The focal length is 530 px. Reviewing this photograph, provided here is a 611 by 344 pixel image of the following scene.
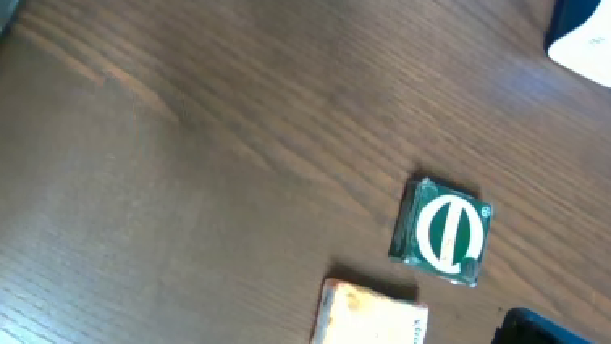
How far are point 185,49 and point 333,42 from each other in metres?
0.117

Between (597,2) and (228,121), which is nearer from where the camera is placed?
(228,121)

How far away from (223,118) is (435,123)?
173mm

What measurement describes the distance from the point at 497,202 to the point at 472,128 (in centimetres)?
6.3

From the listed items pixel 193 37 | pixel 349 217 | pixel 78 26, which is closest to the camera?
pixel 78 26

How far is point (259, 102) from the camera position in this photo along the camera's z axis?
38.4cm

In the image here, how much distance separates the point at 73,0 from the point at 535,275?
41.4 cm

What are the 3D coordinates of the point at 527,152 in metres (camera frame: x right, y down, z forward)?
(0.182, -0.017, 0.463)

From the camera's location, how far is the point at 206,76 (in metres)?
0.372

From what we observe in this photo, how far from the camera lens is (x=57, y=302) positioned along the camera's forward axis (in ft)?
1.054

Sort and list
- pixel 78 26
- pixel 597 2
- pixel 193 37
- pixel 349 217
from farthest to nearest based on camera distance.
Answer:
pixel 597 2 > pixel 349 217 > pixel 193 37 > pixel 78 26

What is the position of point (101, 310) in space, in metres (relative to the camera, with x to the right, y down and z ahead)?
(-0.134, 0.091, 0.330)

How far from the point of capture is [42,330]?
1.039 ft

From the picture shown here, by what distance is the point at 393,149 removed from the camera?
1.375ft

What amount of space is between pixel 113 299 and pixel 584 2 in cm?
43.4

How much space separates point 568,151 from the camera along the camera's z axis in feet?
1.566

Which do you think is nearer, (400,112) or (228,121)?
(228,121)

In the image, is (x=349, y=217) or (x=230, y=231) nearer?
(x=230, y=231)

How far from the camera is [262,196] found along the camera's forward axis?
0.377 metres

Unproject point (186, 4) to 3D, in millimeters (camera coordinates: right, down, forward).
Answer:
(-87, -123, 372)

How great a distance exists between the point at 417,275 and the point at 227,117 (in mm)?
187

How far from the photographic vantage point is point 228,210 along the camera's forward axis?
0.368 metres

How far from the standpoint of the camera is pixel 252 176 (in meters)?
0.377
